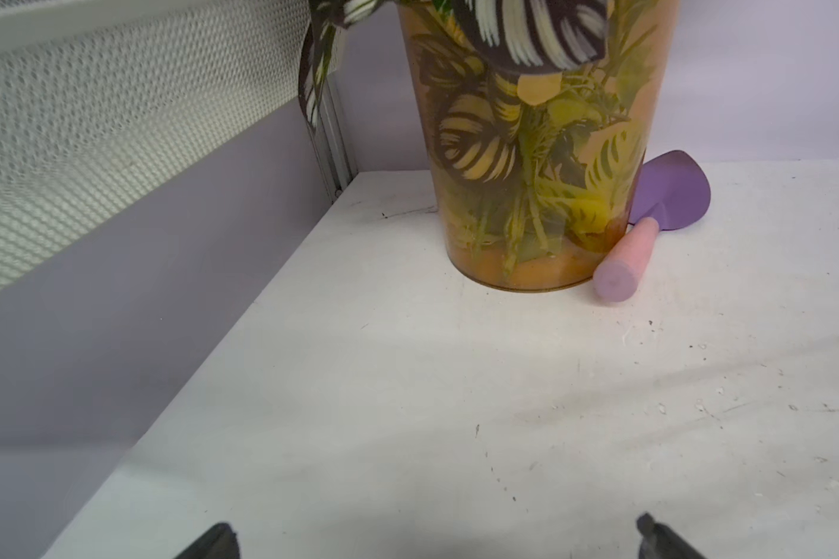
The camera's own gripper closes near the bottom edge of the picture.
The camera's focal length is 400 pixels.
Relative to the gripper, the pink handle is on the right.
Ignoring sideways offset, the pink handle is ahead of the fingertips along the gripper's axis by 171 millimetres.
